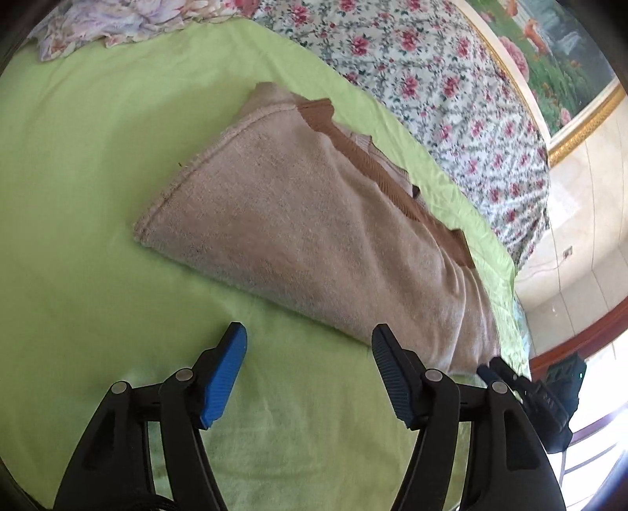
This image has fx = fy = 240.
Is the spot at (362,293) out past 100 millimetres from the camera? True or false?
True
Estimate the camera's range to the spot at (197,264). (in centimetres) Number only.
11.5
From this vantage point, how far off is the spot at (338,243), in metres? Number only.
0.162
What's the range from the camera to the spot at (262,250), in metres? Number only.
0.128
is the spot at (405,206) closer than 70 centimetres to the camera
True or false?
True
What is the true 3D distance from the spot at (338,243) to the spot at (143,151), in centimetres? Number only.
15.0
